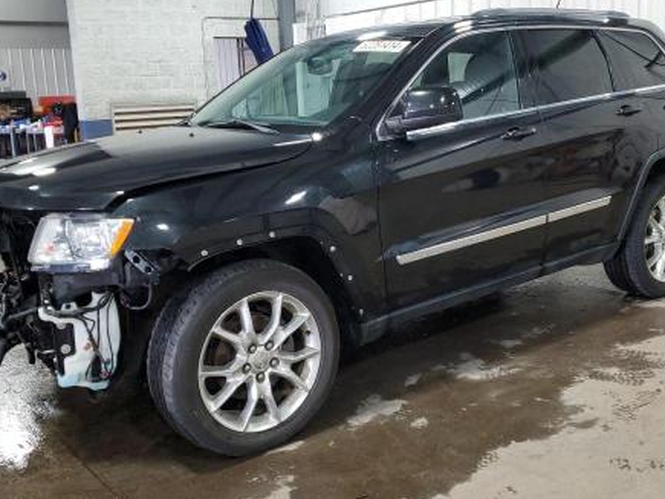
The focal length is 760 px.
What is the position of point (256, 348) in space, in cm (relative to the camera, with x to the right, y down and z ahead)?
(-27, 35, 274)

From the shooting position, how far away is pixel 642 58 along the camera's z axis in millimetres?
4163

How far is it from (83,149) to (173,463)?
4.12 feet

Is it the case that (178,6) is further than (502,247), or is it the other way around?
(178,6)

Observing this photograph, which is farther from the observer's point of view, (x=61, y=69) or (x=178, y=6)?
(x=61, y=69)

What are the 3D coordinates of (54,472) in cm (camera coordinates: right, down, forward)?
(-102, 81, 281)

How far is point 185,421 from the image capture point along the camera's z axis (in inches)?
104

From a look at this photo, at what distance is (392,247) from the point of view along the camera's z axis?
9.95 ft

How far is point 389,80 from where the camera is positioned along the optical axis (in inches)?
123

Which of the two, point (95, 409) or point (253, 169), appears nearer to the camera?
point (253, 169)

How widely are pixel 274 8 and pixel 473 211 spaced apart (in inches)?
413

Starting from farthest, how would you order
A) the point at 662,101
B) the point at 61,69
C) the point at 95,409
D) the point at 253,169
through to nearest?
the point at 61,69 > the point at 662,101 > the point at 95,409 > the point at 253,169

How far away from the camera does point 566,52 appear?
3783 millimetres

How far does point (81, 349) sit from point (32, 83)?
1561 cm

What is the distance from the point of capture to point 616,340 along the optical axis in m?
3.82

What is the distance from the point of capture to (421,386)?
11.1 feet

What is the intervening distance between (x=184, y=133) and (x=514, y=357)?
6.10ft

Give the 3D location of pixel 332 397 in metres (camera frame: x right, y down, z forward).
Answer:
(0.00, 0.64, 3.33)

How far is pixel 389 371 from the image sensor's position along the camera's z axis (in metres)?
3.59

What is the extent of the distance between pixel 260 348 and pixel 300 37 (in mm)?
10372

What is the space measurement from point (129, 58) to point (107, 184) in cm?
958

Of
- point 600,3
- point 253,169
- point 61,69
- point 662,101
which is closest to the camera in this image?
point 253,169

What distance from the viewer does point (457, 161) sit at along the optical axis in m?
3.19
